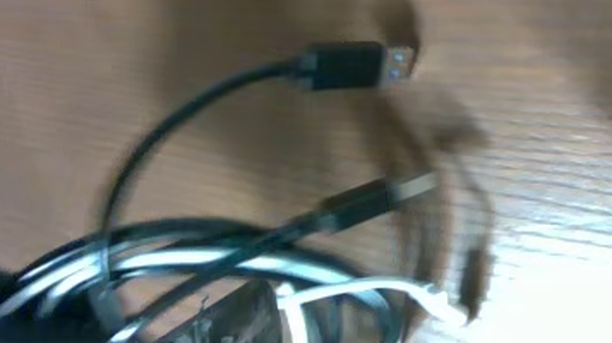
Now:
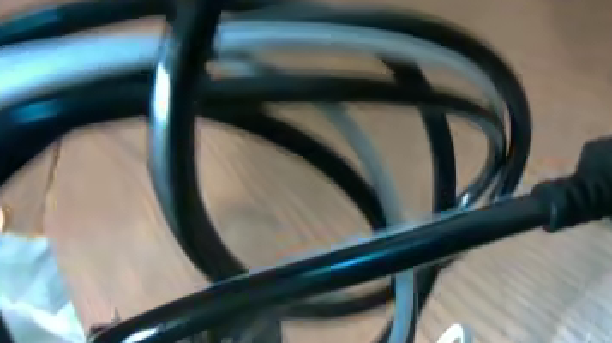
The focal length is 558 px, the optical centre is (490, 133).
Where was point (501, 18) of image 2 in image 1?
[123, 13]
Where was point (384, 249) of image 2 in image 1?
moved
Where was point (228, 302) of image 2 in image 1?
on the gripper
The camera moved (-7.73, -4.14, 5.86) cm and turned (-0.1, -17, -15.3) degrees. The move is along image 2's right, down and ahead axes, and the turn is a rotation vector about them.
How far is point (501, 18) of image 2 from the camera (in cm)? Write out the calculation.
In image 1: (123, 13)
Lens distortion: small
With the camera's turn undone = (123, 13) rotated by (0.1, 17, 15.3) degrees = (362, -34)
Disparity in x = 362 − 501 = -139 px
Pixels from centre = 362 − 490 = -128 px
Depth = (focal length × move right − pixels from centre × move ahead) ÷ disparity = (558 × (-7.73) − (-128) × 5.86) ÷ (-139) = (-4313.34 − (-750.08)) ÷ (-139) = -3563.26 ÷ (-139) = 25.6 cm
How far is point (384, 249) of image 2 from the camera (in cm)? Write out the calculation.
In image 1: it moved, so can't triangulate
Depth by eye ≈ 8.3 cm
